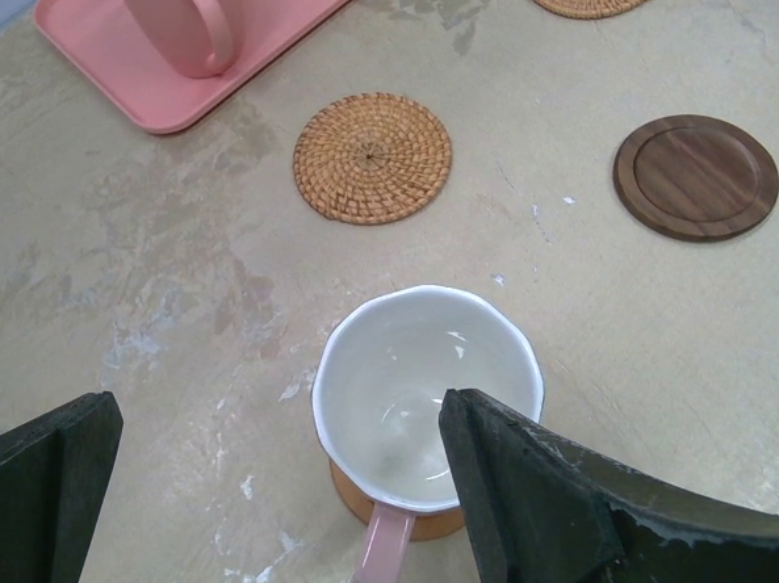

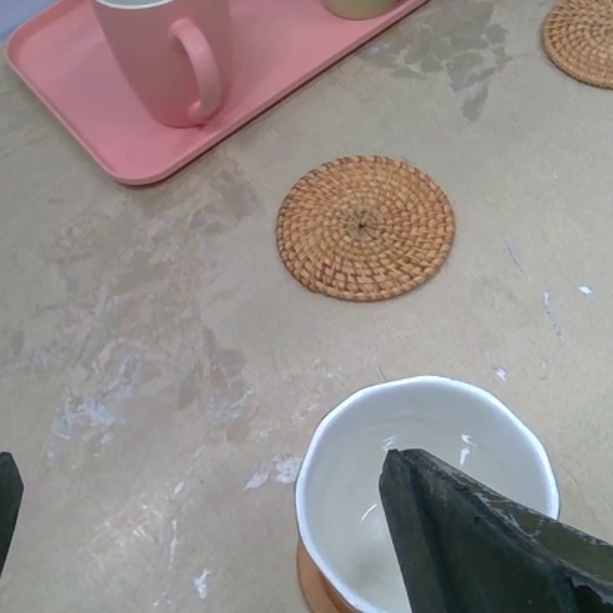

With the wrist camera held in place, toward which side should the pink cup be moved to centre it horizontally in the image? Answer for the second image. Right.
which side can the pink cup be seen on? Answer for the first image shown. Left.
